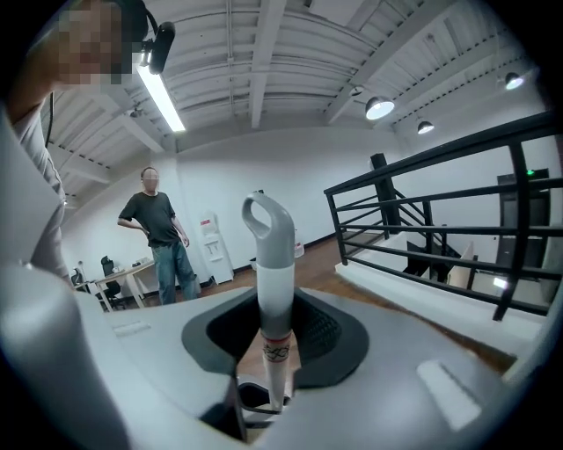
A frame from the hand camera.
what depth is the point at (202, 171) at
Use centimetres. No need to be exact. about 225 centimetres
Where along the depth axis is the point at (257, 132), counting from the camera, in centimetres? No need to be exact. about 244 centimetres
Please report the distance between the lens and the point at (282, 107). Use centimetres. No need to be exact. about 231 centimetres
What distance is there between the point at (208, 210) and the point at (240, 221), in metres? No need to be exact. about 0.62 metres
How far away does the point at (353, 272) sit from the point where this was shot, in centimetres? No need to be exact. about 121 centimetres
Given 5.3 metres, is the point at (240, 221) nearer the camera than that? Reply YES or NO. YES
